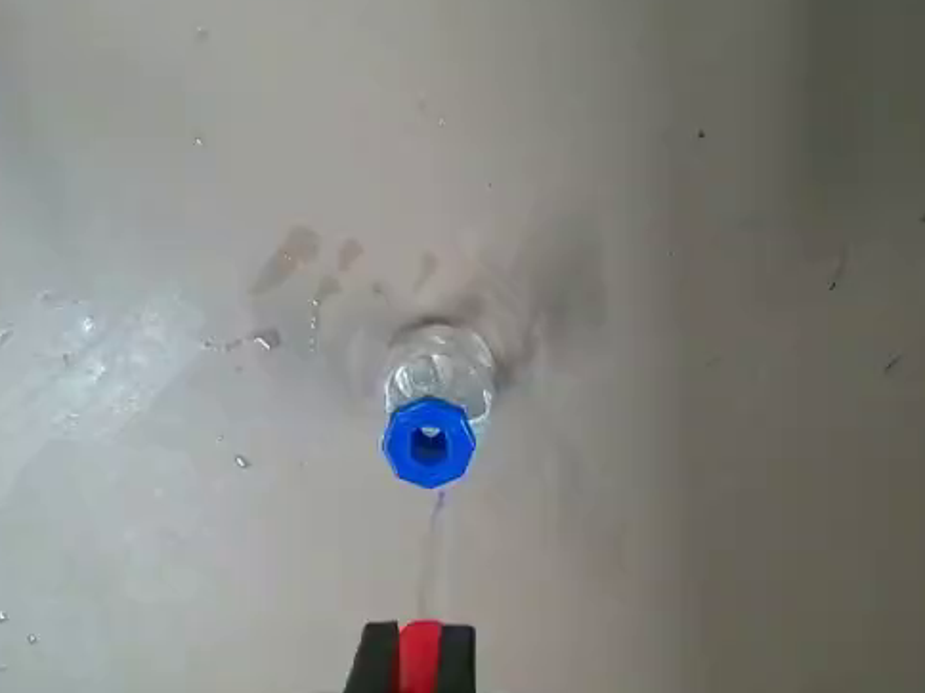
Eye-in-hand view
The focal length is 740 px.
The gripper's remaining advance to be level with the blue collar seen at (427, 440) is 143 mm.
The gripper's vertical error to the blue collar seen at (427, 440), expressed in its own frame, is 22 mm up.
